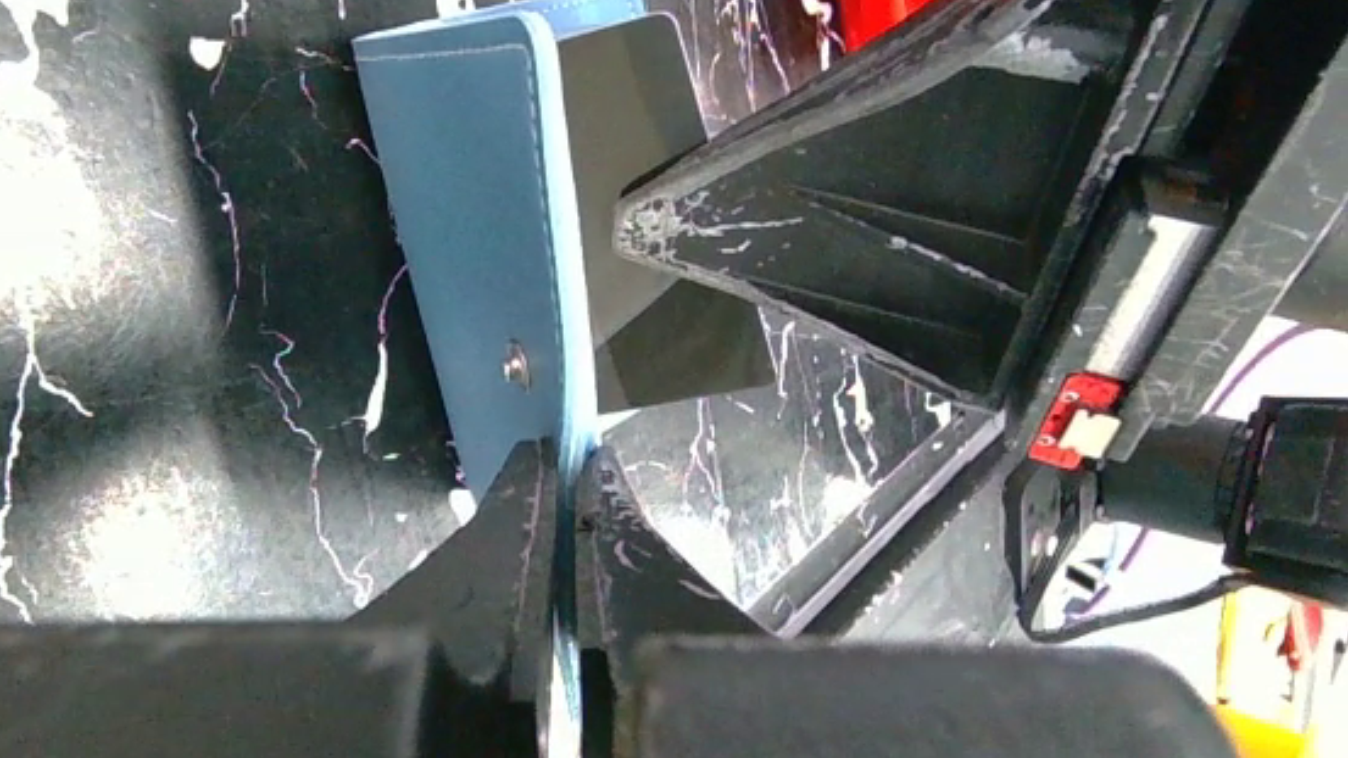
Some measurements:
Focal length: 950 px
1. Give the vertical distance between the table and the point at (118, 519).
It's 0.0 inches up.
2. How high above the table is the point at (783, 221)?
It's 2.5 inches up.
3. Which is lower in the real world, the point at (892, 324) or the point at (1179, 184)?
It's the point at (892, 324).
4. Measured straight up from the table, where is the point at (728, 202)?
It's 2.2 inches up.
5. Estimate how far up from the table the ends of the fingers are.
The tips are 2.4 inches up.
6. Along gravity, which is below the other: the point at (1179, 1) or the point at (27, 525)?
It's the point at (27, 525).
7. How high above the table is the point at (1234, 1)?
Its height is 5.3 inches.
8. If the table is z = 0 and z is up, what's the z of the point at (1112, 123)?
It's 4.8 inches up.
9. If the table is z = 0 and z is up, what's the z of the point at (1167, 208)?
Its height is 5.1 inches.
